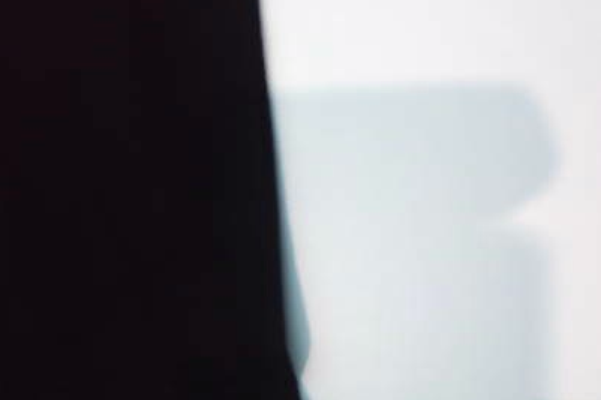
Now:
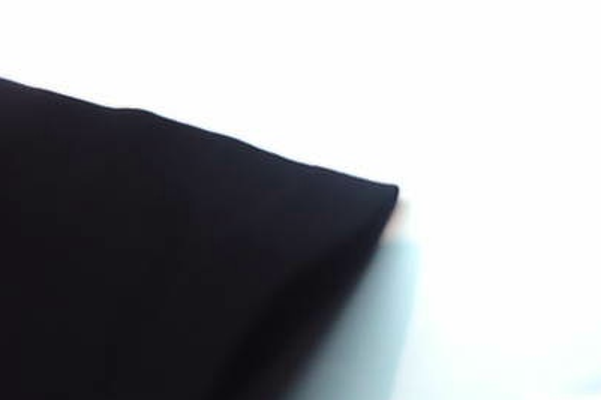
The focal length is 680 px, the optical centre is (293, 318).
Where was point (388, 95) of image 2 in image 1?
out of view
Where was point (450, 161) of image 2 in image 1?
out of view
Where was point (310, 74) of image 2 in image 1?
out of view
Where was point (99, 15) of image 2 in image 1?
out of view
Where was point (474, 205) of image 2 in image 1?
out of view
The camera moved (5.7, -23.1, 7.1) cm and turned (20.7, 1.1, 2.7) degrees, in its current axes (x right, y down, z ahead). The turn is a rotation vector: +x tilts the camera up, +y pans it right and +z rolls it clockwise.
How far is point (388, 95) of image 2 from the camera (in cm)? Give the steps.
Match in image 1: out of view, so can't triangulate
Estimated depth: about 13.1 cm
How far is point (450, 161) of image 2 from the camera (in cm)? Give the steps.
Match in image 1: out of view, so can't triangulate
Estimated depth: about 12.3 cm
